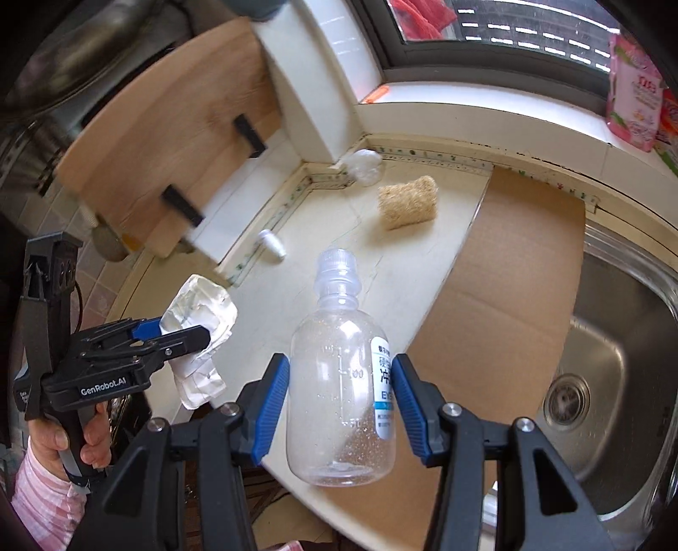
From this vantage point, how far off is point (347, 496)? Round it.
22 cm
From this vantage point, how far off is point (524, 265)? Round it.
26 cm
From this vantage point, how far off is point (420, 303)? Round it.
30 cm
